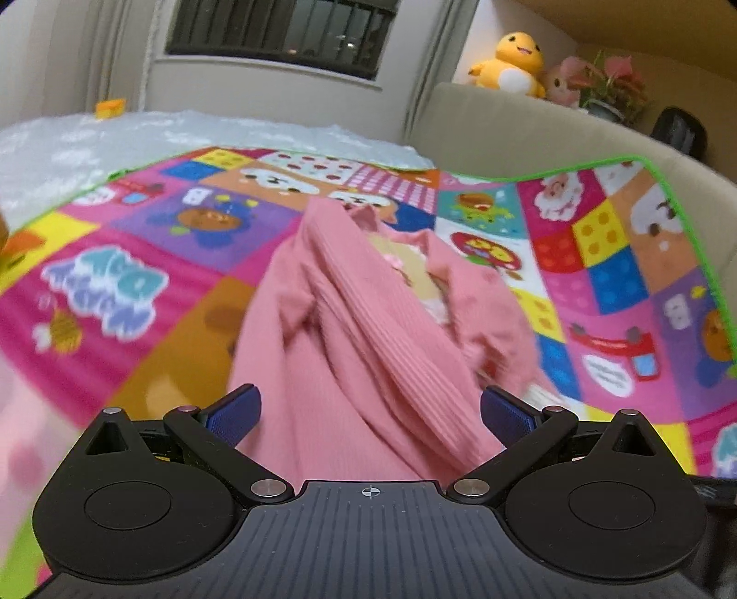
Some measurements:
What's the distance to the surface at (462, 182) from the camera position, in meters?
That's 0.793 m.
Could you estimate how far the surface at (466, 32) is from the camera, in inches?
Maybe 42.4 in.
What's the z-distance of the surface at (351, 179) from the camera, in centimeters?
Roughly 66.4 cm from the viewpoint.
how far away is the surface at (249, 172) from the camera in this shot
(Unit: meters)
The camera is 0.568 m from the surface at (249, 172).
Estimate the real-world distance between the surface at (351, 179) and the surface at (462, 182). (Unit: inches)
It's about 11.8 in.
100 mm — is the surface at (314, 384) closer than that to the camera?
no
